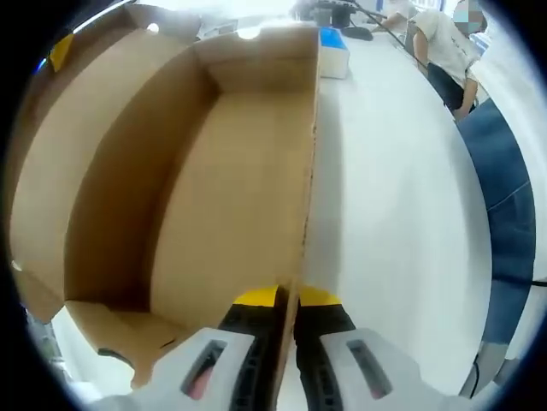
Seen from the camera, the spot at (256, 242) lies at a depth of 0.14m.
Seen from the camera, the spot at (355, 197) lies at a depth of 0.15m.
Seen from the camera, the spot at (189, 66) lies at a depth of 0.15m.
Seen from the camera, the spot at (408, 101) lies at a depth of 0.19m.
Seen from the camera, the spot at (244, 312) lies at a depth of 0.08m.
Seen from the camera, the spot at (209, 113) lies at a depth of 0.20m.
